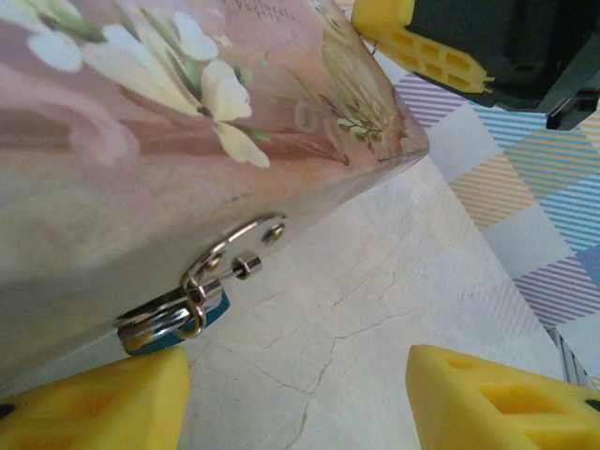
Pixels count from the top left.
Q1. distance camera the spot at <162, 409>
No need to be exact. Write numbers in words.
A1. Eight centimetres.

Q2. What is the direct line distance between the spot at <279, 325> and the padlock @ <173, 328>? No need to be exact. Write numbers in words.
A2. Eight centimetres.

Q3. Estimate the distance from the camera to the padlock @ <173, 328>. No need to be exact. Write numbers in words.
A3. Eight centimetres.

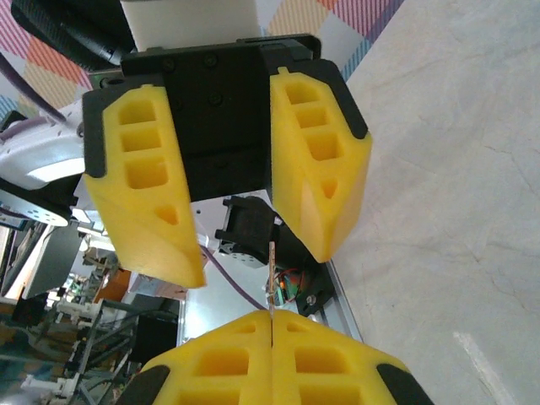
Q4. distance camera the spot at <399, 228>
No need to be exact. Write numbers in words.
A4. Thirty-eight centimetres.

Q5. What is the direct line distance between the spot at <278, 238> and the spot at <219, 218>? No need to be exact. Write numbers in words.
A5. Nine centimetres.

Q6. Estimate the distance from the camera to the spot at <278, 238>. No need to be exact. Write numbers in words.
A6. Forty-eight centimetres.

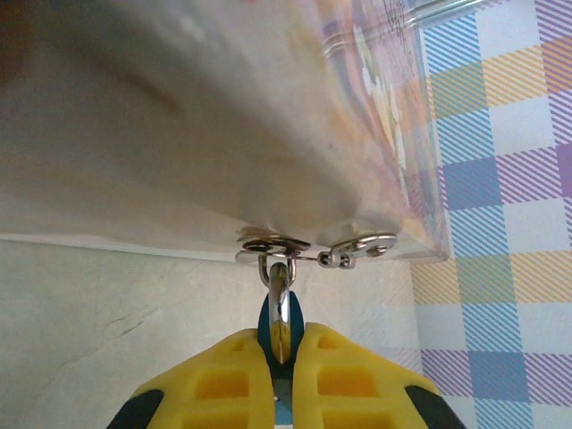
Q7. distance camera the padlock @ <281, 313>
No need to be exact. Write numbers in words.
A7. Eight centimetres.

Q8. What is the direct line distance between the padlock @ <281, 313> and the spot at <549, 365>? No need to be exact. Write numbers in words.
A8. Seventy-three centimetres.

Q9. Estimate the distance from the camera to the spot at <345, 385>. No need to be exact. Write numbers in words.
A9. Seven centimetres.

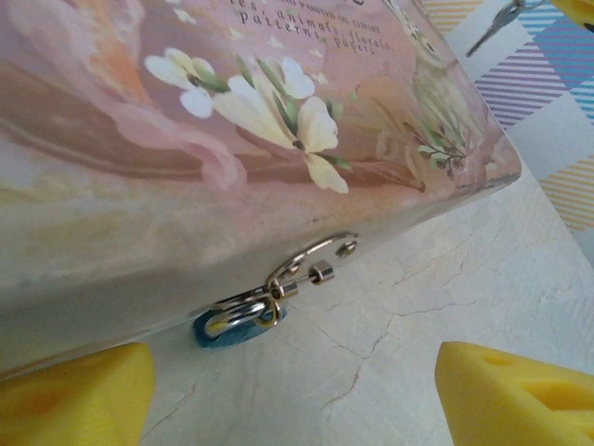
Q10. distance camera the tin @ <278, 185>
No need to be exact. Write numbers in words.
A10. Seven centimetres.

Q11. What is the direct line distance between the spot at <522, 40> and the tin @ <278, 185>? No need to be exact. Write numbers in words.
A11. Sixty centimetres.

Q12. Estimate the distance from the camera to the spot at <283, 231>. No need to be exact. Write numbers in words.
A12. Six centimetres.

